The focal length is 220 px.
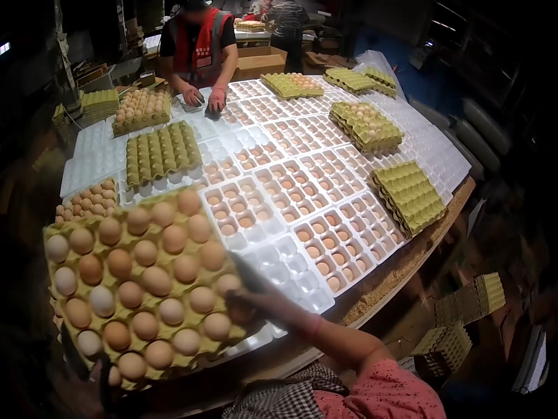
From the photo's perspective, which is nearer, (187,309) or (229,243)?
(187,309)

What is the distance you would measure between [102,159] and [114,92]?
76.5cm

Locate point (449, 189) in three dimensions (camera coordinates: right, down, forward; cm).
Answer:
(94.0, -10.4, 90.0)

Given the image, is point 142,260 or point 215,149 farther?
point 215,149

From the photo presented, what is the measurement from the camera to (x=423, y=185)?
0.76 meters

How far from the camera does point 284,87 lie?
1.06 meters

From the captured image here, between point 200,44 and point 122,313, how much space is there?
1229 mm

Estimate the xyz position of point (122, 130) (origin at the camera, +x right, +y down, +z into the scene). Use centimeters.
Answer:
(-73.1, -36.8, 75.6)

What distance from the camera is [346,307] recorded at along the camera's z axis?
668mm

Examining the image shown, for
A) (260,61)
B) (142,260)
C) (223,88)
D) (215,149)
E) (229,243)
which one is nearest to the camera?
(142,260)

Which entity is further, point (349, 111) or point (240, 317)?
point (349, 111)

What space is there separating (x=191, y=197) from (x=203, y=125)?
24.95 inches

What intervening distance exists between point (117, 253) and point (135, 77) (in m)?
3.42

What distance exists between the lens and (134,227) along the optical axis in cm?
28.2

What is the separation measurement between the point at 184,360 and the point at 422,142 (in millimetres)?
1515

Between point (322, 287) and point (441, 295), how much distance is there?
165.4 centimetres

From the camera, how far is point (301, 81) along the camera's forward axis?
1.11 metres

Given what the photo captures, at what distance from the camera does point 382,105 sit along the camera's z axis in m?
1.30

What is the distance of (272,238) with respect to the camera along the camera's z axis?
22.95 inches

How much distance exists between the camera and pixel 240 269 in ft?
1.05

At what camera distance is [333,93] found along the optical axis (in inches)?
48.34

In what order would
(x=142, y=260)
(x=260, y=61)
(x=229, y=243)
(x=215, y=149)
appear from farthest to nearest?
(x=260, y=61) → (x=215, y=149) → (x=229, y=243) → (x=142, y=260)

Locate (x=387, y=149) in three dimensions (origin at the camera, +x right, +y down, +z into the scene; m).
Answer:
(0.546, -0.299, 0.945)
